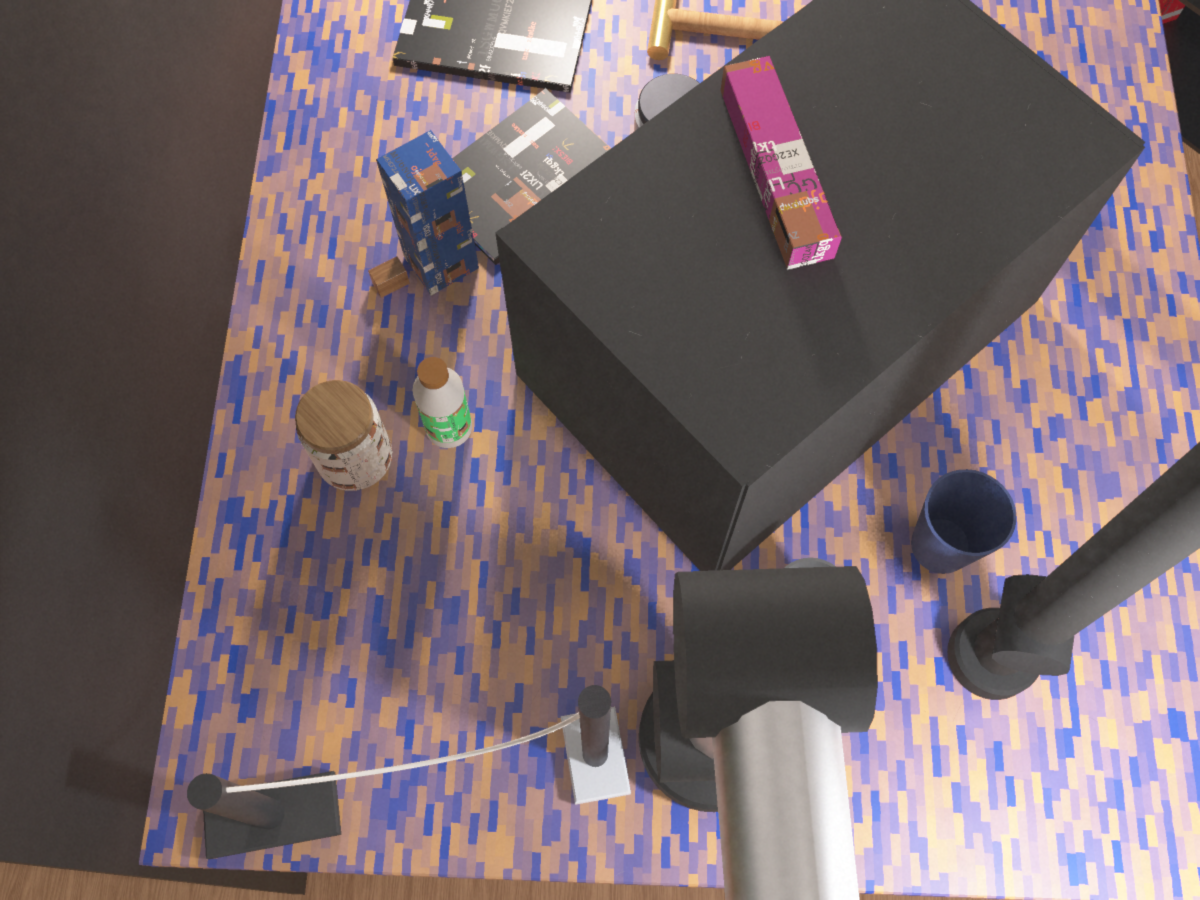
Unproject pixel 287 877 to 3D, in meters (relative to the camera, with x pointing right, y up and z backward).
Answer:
(-0.445, -0.609, -1.729)

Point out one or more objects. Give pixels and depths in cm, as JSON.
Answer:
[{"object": "jar", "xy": [343, 435], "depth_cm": 120.5}, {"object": "block", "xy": [389, 276], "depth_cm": 137.3}]

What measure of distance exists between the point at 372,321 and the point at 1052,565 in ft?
2.60

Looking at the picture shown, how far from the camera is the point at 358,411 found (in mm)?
1215

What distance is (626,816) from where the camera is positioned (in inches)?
46.70

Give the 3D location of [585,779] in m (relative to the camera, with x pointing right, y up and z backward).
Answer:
(-0.014, -0.322, -1.184)

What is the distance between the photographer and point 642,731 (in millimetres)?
1183

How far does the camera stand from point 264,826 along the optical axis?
1.14 meters

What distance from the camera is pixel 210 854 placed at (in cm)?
115.8

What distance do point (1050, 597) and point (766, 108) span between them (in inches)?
19.32

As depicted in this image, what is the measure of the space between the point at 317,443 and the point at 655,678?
1.338 feet

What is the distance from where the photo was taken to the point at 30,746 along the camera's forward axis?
940 mm

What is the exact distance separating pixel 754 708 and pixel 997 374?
0.75 meters

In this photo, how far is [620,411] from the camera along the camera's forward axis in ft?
3.72

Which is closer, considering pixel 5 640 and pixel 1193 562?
pixel 5 640

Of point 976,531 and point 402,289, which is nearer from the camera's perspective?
point 976,531

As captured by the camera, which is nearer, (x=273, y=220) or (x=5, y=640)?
(x=5, y=640)

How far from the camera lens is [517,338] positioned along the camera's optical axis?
125.7cm
